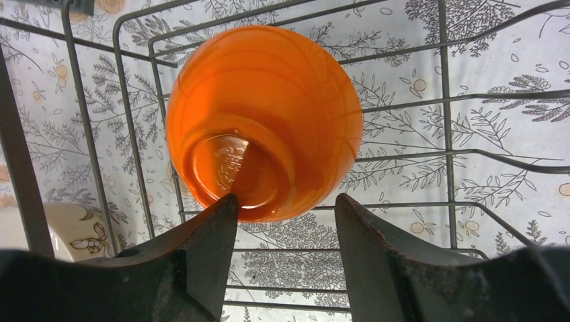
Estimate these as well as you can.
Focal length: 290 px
Is the pale bowl at 74,229 down or up from the orange bowl at 262,121 as it appears in the image?
A) down
B) up
Answer: A
Compared with the pale bowl at 74,229, is the orange bowl at 262,121 on the right or the left in the picture?
A) right
B) left
Answer: A
Quick check: is the orange bowl at 262,121 more than 20 centimeters wide?
A) Yes
B) No
Answer: B
Suppose the orange bowl at 262,121 doesn't move. Would the pale bowl at 74,229 have to travel farther from the camera or closer to the camera to reach it?
A) closer
B) farther
Answer: A
